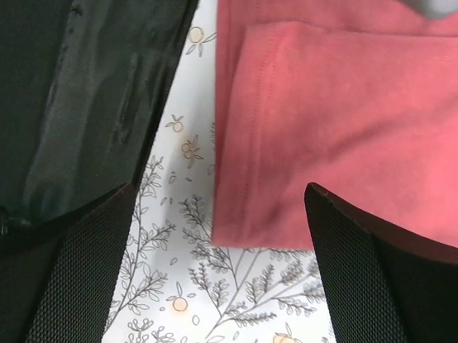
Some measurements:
How far ahead, along the approach direction, is the pink cloth at (358, 99) from the gripper fingers? Use centimeters. Round it. -> approximately 5 centimeters
I need to line up with the pink cloth at (358, 99). How far sideways? Use centimeters. Round it. -> right: 8 centimeters
